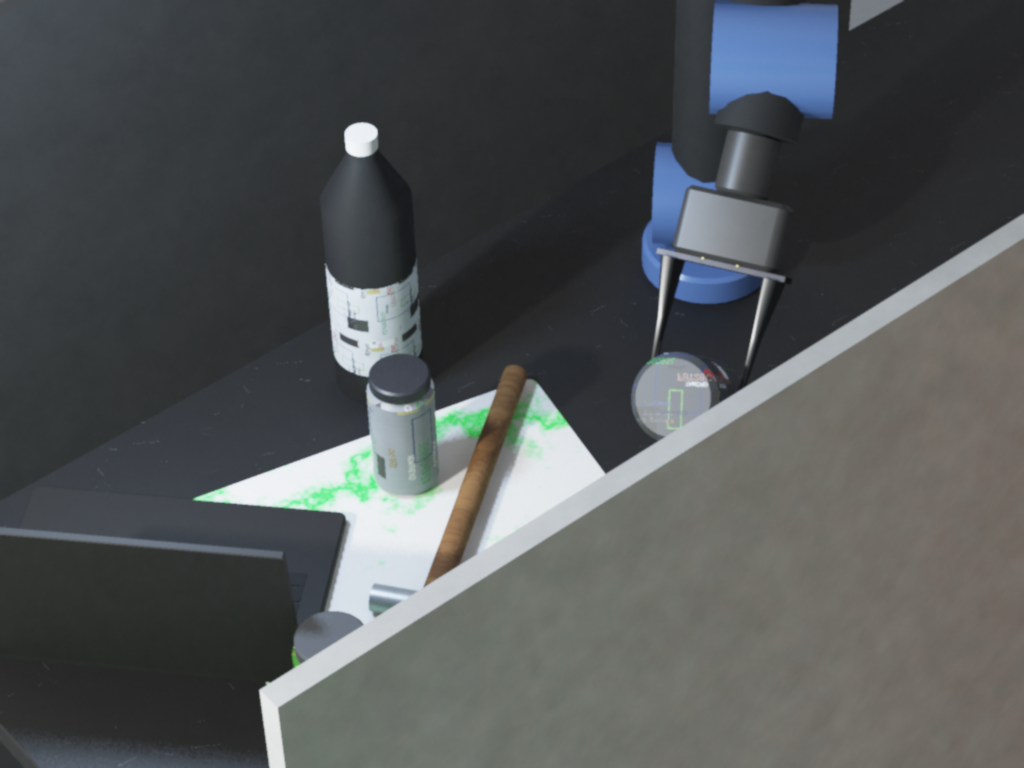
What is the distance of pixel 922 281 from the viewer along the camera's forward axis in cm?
206.3

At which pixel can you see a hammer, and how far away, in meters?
[467,490], 2.561 meters

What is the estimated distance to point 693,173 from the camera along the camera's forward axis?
2717 mm

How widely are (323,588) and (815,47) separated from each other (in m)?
0.670

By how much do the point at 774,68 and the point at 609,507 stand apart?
2.128 feet

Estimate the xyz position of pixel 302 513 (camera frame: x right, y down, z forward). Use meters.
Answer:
(-0.200, 0.124, 2.563)

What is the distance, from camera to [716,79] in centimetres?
242.4

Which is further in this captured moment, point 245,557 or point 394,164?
point 394,164

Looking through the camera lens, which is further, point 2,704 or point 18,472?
point 18,472

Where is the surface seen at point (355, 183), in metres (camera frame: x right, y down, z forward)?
(-0.147, -0.188, 2.515)

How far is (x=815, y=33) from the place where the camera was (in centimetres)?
241.3

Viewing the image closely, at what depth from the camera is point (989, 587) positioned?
239.8 cm

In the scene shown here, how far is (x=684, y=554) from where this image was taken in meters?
2.013

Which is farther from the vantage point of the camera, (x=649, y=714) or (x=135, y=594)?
(x=135, y=594)

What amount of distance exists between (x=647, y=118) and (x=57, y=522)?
3.910 ft

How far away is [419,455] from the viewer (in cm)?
255.4

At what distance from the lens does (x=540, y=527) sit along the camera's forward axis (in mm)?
1884

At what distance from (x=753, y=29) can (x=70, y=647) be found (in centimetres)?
83.0
